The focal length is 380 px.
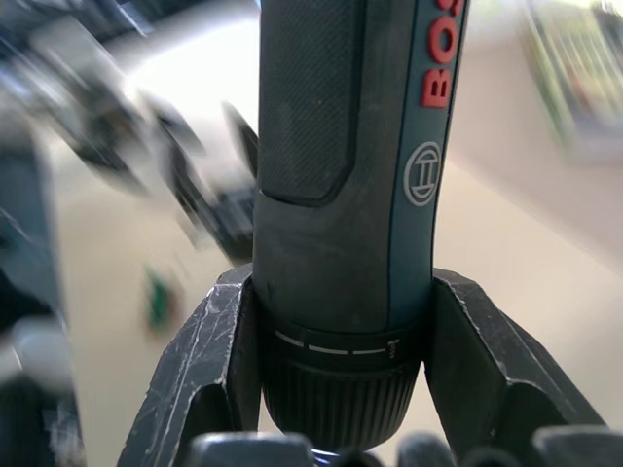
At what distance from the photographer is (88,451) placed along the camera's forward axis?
0.822 ft

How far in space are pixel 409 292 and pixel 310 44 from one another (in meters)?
0.05

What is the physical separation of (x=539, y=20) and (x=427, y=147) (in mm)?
526

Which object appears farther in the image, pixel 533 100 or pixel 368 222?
pixel 533 100

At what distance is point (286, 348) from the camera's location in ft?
0.25

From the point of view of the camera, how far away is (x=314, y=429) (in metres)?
0.08

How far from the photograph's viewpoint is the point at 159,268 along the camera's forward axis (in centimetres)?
33.0

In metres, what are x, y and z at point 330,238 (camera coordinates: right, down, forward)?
(0.003, 0.001, 0.064)

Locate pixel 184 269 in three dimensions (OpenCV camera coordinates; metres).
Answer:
(-0.108, 0.033, 0.322)

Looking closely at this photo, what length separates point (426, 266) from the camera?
0.07 meters

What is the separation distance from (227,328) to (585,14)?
57.4 centimetres

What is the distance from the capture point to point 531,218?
30.0cm

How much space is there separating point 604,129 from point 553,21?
0.19m

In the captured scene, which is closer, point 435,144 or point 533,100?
point 435,144

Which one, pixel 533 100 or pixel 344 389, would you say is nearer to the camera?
pixel 344 389

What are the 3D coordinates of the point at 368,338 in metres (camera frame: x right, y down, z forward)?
(0.010, 0.020, 0.070)

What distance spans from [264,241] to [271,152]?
0.056 ft

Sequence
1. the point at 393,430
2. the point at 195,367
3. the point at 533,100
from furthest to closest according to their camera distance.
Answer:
the point at 533,100
the point at 393,430
the point at 195,367

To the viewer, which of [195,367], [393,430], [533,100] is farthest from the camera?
[533,100]

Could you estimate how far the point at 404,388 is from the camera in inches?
3.16

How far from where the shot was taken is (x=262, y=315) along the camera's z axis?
7.8 cm

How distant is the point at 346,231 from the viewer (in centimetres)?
6.3

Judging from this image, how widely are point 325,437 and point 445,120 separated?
6.9 cm
